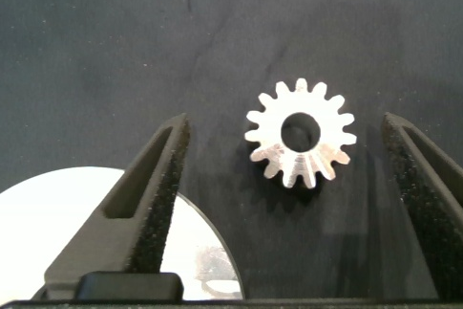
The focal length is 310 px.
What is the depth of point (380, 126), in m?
0.139
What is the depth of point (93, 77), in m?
0.146
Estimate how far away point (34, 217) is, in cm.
13.1
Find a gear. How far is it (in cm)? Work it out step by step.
Pixel: (300, 102)
Edge pixels: (246, 133), (348, 133)
Size in pixels = 348 - 246 = 102 px
Physical size ≈ 4.0 cm
Distance = focal length × physical size / size in pixels = 310 × 4.0 / 102 = 12.2 cm
